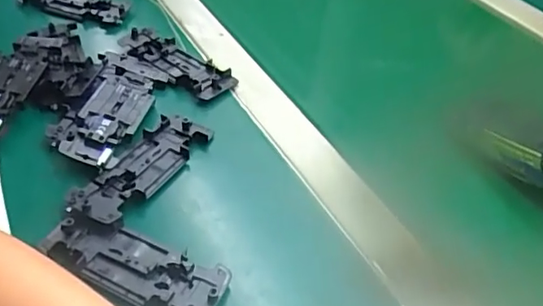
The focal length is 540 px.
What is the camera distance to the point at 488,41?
0.718 m

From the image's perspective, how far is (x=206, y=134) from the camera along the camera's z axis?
17.33 inches

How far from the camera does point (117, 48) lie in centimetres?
51.3

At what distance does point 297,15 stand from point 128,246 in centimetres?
58.9

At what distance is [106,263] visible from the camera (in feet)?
1.150

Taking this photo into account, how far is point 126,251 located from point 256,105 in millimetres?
198

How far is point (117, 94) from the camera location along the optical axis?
45.1 cm

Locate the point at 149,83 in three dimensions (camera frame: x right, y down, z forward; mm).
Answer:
(-112, -63, 476)

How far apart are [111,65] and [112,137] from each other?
96 millimetres

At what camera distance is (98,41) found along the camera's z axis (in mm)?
527

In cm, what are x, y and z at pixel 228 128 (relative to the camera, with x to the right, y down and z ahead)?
(-3.8, -2.1, 45.2)

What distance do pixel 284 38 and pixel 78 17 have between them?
1.362ft

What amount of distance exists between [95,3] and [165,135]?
218 millimetres

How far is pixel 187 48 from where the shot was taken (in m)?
0.521

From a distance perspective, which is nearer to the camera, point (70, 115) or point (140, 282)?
point (140, 282)

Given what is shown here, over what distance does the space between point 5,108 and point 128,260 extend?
0.181 metres

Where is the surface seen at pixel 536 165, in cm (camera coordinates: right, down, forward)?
(19.2, 0.8, 41.3)

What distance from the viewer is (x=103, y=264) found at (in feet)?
1.146

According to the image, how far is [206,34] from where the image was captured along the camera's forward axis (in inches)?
22.00
